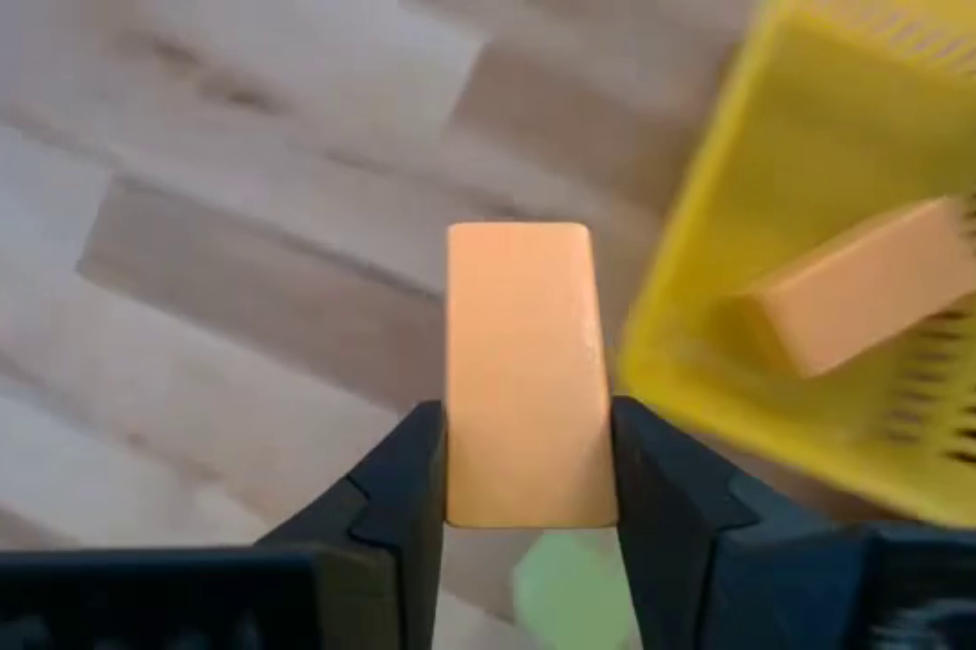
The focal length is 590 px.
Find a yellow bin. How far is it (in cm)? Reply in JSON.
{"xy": [817, 127], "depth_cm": 20.2}
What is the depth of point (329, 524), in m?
0.06
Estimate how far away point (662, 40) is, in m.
0.20
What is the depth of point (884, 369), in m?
0.20
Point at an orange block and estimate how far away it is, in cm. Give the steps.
Position in the image: (519, 343)
Edges: (527, 223), (532, 528)
Size in pixels = √((532 − 527)² + (528 − 223)²) = 305 px
Real size ≈ 5.2 cm
Depth = focal length × real size ÷ size in pixels = 590 × 5.2 ÷ 305 = 10.1 cm
